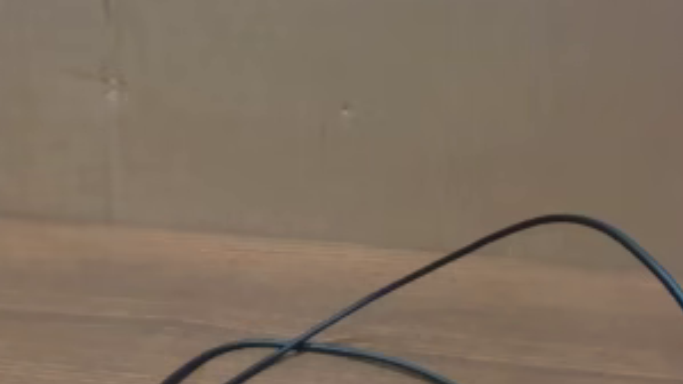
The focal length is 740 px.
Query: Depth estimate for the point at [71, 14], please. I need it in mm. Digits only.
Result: 579
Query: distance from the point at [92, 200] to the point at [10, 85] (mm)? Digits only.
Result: 115
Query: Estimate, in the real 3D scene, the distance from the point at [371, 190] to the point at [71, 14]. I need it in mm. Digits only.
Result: 279
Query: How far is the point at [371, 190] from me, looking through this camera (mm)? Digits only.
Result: 628
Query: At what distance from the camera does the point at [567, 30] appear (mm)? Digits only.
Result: 588
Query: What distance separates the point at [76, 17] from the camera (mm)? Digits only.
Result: 579
